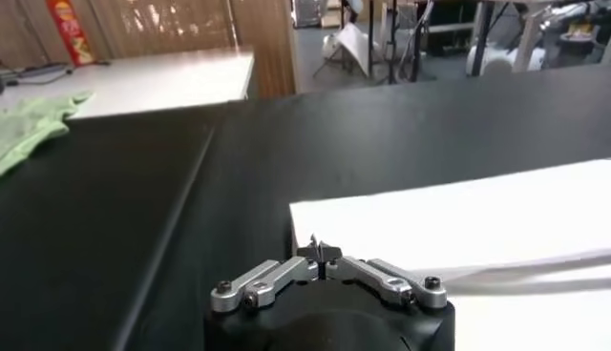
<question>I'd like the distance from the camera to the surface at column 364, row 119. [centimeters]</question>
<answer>about 50.4 cm</answer>
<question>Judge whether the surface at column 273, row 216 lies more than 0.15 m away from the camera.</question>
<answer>yes</answer>
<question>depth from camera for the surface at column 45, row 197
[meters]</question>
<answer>about 0.400 m</answer>
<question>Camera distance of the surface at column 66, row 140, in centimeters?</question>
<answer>about 54.3 cm</answer>
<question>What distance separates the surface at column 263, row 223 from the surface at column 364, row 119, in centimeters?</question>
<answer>about 26.6 cm</answer>
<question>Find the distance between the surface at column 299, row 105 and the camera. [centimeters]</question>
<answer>about 57.5 cm</answer>
